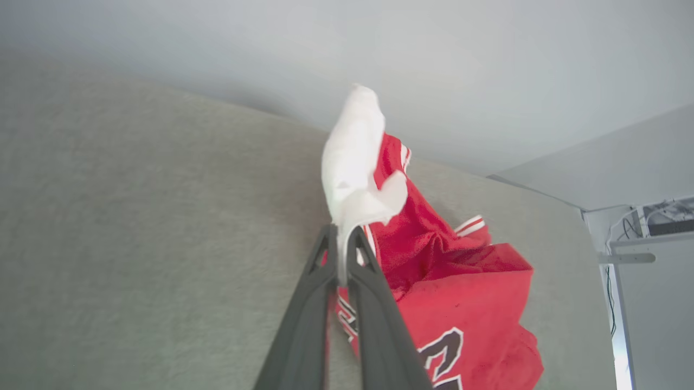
Question: camera to the surface at [82, 178] distance pls
Answer: I'd say 18.4 centimetres.

Question: What distance is the surface at [274, 167] from the camera at?
Answer: 25.8 centimetres, roughly.

Question: Let me check the distance from the surface at [185, 106] to the surface at [74, 112].
Answer: About 7.8 centimetres, straight-line.

Question: Is the surface at [185, 106] nearer than 10 centimetres to the camera or not?
Answer: No.

